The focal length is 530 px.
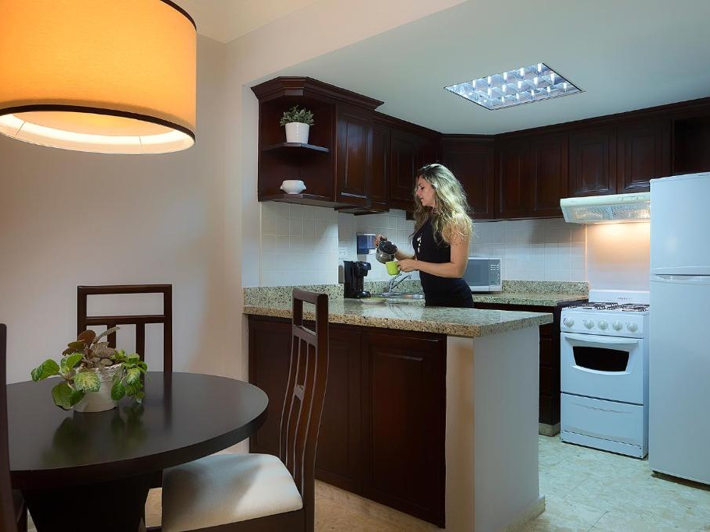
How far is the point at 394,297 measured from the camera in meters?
3.97

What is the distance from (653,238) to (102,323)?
291cm

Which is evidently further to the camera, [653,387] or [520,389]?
[653,387]

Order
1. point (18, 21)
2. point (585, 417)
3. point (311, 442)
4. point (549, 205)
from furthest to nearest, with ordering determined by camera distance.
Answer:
point (549, 205)
point (585, 417)
point (311, 442)
point (18, 21)

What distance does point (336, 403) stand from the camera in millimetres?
2592

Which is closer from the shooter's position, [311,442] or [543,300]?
[311,442]

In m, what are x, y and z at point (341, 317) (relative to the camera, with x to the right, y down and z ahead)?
(-0.06, 0.25, 2.54)

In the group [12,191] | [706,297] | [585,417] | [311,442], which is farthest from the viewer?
[585,417]

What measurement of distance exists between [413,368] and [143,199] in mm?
1692

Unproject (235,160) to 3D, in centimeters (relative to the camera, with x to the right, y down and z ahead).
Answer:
(-72, -64, 318)

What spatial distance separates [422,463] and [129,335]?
1628 mm

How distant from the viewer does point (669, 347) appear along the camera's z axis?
2979 mm

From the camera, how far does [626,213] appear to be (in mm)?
3901

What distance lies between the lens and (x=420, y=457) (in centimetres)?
226

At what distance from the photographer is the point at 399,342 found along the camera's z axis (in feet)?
7.63

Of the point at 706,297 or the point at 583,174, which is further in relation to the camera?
the point at 583,174

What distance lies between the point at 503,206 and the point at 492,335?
257cm

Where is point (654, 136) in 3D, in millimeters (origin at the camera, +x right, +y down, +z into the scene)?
(2081, -901, 3750)

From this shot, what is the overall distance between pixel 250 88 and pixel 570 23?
1.77m

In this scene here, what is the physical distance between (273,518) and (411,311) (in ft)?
4.44

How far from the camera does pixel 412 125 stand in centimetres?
417

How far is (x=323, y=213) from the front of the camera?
3.60 m

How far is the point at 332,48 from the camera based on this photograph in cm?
268
